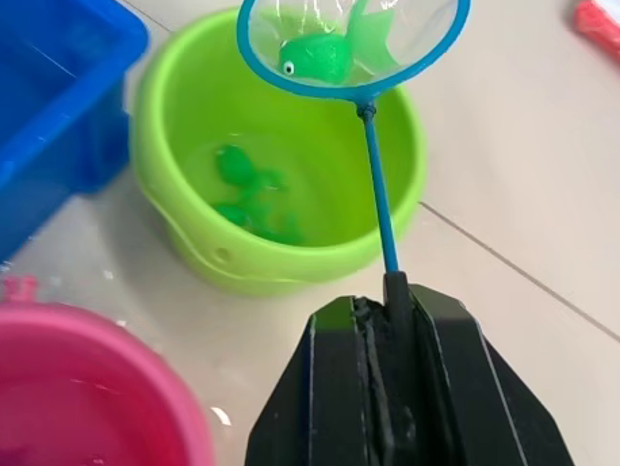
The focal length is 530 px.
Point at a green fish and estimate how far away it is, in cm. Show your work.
Pixel: (325, 57)
Edges: (304, 78), (391, 22)
Apparent size = sqrt((391 - 304)**2 + (78 - 22)**2) = 103 px
Actual size ~ 3.4 cm
Depth = focal length * actual size / apparent size = 530 * 3.4 / 103 = 17.5 cm
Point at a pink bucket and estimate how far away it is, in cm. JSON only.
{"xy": [96, 398], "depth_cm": 20.5}
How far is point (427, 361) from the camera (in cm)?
7.1
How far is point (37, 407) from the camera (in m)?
0.20
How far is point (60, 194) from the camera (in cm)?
22.4
